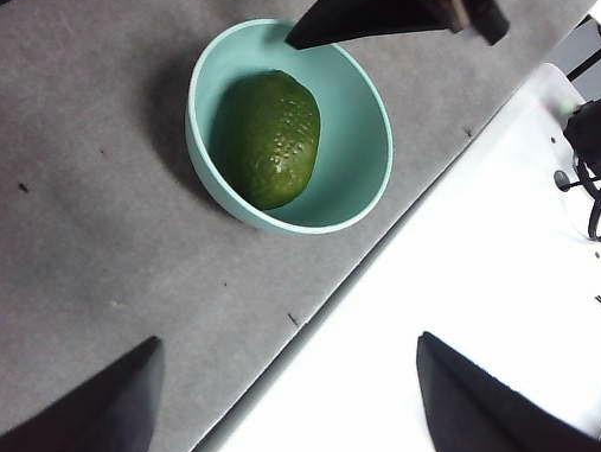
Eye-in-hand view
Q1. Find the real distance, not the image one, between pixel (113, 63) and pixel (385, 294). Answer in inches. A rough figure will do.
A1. around 9 inches

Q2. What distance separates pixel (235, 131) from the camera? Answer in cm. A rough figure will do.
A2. around 29 centimetres

